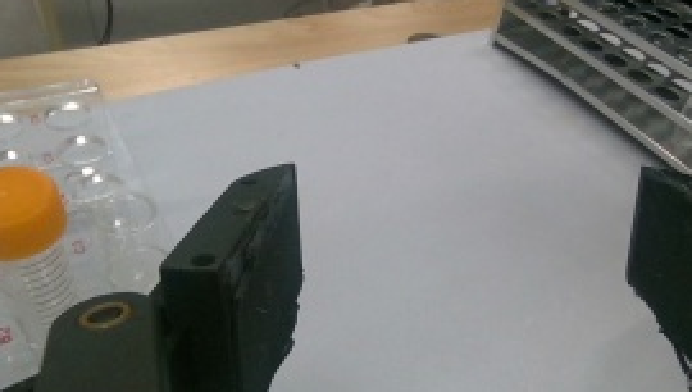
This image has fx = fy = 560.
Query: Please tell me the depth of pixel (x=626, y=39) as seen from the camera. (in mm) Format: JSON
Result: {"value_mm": 371}
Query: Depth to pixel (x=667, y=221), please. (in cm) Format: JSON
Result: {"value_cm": 8.9}
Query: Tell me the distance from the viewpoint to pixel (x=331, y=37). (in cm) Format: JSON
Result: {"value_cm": 49.5}
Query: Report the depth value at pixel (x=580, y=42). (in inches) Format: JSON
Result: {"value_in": 16.0}
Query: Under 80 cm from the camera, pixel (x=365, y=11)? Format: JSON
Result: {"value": true}
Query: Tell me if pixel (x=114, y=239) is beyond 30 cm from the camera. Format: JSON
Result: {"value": false}
